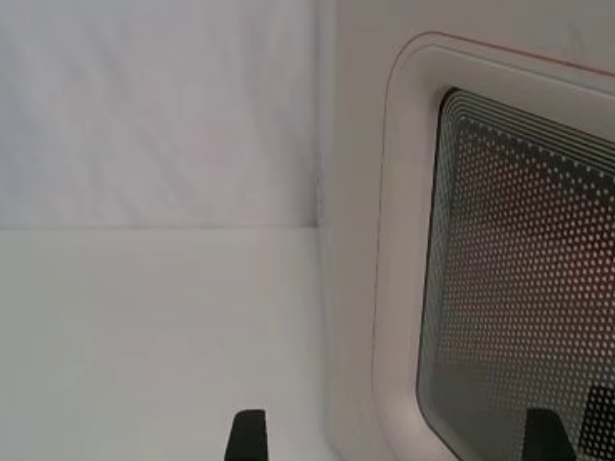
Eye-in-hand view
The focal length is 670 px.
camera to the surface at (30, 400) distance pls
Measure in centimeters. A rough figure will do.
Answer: 38 cm
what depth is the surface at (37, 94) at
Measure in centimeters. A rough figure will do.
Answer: 53 cm
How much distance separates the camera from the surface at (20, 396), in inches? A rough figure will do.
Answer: 15 in
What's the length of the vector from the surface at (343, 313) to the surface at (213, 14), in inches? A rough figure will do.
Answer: 12 in
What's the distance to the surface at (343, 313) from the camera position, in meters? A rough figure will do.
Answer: 0.28 m
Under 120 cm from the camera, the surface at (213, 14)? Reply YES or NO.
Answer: YES
